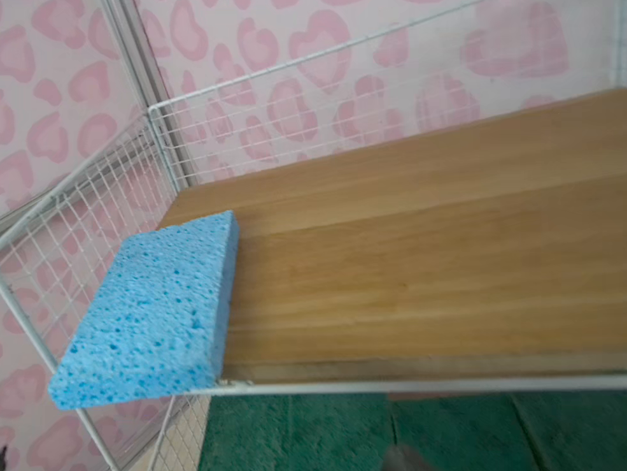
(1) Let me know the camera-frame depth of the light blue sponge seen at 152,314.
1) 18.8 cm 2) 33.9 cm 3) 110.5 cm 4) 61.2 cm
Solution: 1)
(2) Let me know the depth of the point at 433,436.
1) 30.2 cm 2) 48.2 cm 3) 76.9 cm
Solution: 1)
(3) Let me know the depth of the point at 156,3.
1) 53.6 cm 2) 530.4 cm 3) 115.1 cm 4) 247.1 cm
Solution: 1)
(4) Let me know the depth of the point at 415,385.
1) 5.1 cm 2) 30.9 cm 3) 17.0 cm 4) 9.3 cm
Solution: 3)
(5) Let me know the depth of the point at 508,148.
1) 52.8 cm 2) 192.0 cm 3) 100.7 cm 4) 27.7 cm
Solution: 4)
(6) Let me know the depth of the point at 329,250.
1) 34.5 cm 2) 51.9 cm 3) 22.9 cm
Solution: 3)
